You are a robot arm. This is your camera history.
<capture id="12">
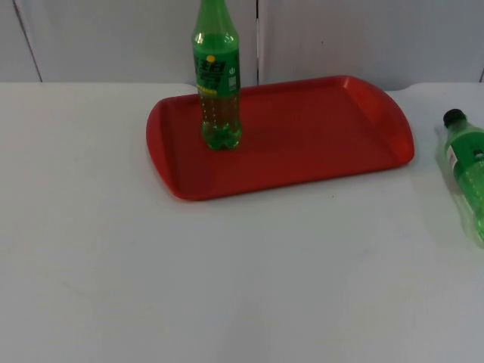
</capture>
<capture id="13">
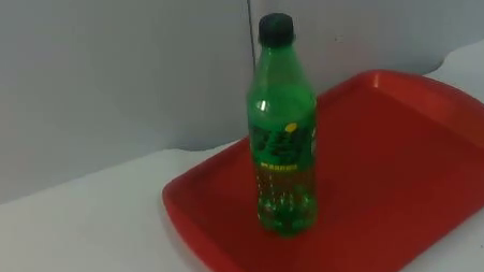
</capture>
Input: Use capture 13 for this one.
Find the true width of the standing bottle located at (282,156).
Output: Maybe 62 mm.
